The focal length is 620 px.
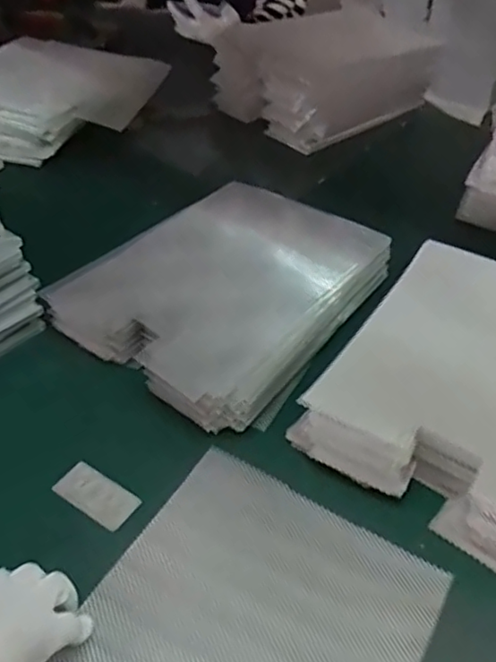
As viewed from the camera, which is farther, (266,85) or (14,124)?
(266,85)

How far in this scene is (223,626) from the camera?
49.9 centimetres

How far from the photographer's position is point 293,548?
1.786 feet

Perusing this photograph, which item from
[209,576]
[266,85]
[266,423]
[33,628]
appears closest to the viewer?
[33,628]

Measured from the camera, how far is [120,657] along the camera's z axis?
1.568 feet

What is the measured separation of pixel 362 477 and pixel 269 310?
0.209 metres

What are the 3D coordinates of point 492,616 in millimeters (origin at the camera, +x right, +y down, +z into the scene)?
(196, 229, 501)

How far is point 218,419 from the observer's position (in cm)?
61.5

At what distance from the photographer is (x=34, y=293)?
71.1 centimetres

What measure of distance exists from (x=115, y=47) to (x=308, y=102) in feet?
1.783

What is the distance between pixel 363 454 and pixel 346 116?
0.787 meters

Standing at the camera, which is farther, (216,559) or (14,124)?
(14,124)

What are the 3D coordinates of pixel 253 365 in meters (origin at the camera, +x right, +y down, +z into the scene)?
(0.006, 0.035, 0.632)

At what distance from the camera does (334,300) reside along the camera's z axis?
0.708 meters

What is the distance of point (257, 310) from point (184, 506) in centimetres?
22.8

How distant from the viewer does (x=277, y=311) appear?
27.16 inches

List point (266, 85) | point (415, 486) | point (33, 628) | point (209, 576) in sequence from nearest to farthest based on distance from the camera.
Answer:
point (33, 628)
point (209, 576)
point (415, 486)
point (266, 85)

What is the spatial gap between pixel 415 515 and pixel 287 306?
0.837ft

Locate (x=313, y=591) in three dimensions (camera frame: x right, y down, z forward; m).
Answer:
(0.055, 0.216, 0.517)

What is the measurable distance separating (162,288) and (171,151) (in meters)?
0.666

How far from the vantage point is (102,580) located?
0.520 metres

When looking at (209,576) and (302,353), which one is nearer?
(209,576)

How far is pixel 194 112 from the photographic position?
1.213 metres
